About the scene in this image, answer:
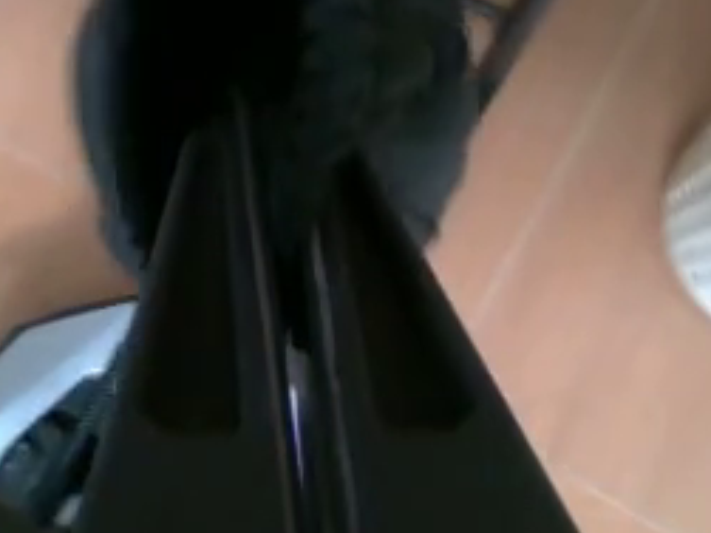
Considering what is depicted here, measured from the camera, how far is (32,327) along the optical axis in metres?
0.979

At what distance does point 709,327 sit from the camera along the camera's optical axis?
4.163 ft

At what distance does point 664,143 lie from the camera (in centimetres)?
128.7

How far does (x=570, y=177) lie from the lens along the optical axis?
1.280 metres

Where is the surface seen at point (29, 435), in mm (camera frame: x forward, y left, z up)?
(976, 352, -185)

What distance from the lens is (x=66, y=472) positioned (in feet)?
3.211

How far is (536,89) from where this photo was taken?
1.287 meters

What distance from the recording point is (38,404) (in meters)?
0.963

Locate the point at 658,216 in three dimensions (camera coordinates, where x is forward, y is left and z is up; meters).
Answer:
(1.279, -0.389, 0.068)

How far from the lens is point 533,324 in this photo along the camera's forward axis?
126.2 cm

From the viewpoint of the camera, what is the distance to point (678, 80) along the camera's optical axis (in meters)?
1.295
